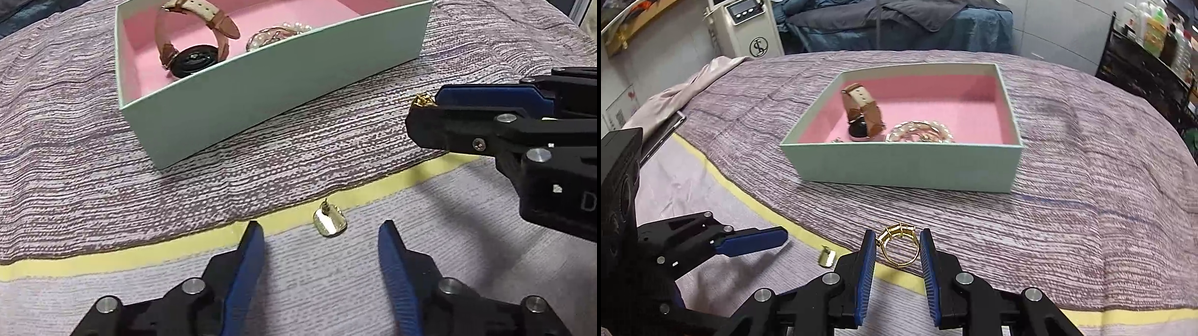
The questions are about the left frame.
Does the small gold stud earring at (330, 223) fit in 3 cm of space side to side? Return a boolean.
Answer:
True
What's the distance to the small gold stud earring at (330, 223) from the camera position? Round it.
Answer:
13 cm
